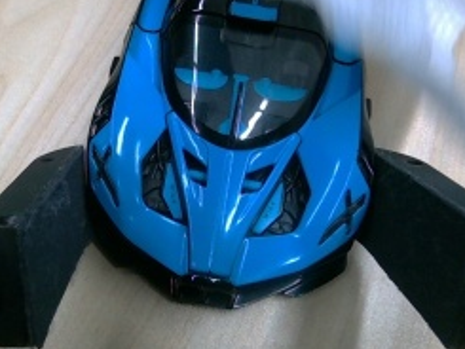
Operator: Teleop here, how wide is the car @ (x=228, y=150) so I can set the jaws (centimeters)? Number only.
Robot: 5.8
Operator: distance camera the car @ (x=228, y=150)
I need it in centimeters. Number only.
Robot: 8.4
